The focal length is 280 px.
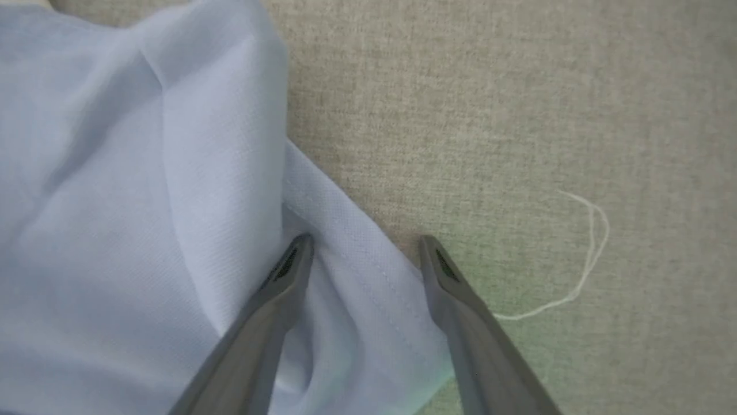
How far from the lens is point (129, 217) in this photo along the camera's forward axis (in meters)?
0.091

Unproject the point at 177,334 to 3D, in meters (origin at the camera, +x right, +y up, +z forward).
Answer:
(-0.061, -0.041, 0.090)

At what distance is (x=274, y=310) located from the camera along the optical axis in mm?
73

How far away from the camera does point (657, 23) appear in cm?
10.3

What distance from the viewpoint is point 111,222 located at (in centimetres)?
9.1

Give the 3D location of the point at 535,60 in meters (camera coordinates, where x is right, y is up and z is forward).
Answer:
(0.060, 0.052, 0.099)

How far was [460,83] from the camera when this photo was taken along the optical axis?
97mm

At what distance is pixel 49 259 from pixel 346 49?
0.122 meters

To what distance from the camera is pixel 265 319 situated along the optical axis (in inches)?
2.77

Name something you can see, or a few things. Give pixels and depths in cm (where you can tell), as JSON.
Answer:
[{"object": "garment", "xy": [114, 202], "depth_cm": 9.1}, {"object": "loose pale thread", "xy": [591, 253]}]

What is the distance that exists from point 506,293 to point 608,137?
6.7 centimetres

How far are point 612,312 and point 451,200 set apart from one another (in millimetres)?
73

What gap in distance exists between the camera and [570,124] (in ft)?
0.325

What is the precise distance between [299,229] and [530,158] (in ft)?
0.273

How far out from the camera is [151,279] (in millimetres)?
91
